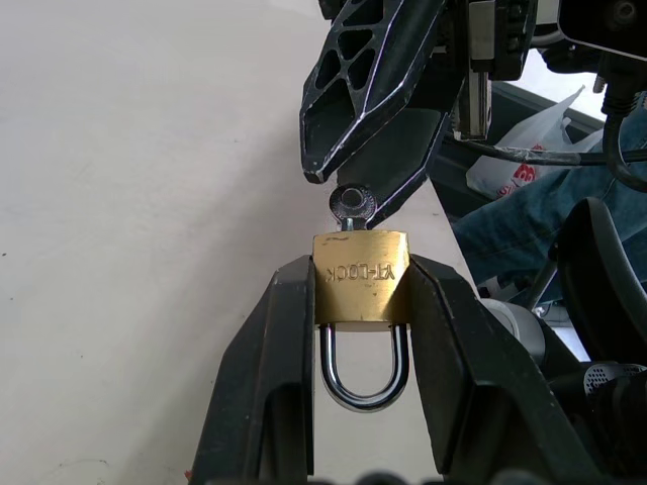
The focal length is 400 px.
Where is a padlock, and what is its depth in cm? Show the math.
Position in the image: (360, 265)
Endpoints: (360, 230), (363, 411)
Size in the image = √((363 − 360)² + (411 − 230)²) = 181 px
Actual size ≈ 4.0 cm
Distance from the camera = focal length × actual size / size in the image = 400 × 4.0 / 181 = 8.8 cm
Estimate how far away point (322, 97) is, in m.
0.093
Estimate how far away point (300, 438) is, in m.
0.065
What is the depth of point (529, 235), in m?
0.719
